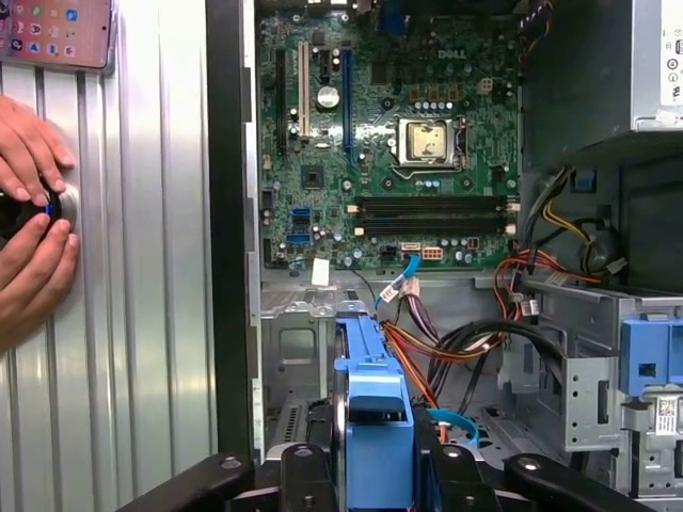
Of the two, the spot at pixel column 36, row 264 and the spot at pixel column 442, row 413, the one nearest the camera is the spot at pixel column 442, row 413.
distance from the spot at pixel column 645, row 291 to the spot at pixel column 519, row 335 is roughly 0.100 m
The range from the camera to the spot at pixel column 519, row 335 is 0.365 m.
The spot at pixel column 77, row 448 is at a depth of 0.423 m.
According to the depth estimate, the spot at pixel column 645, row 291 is 0.324 m from the camera.
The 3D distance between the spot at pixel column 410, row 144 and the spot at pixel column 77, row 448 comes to 0.447 m.
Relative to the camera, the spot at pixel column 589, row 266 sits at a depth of 0.410 m.
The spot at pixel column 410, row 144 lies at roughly 0.391 m from the camera.
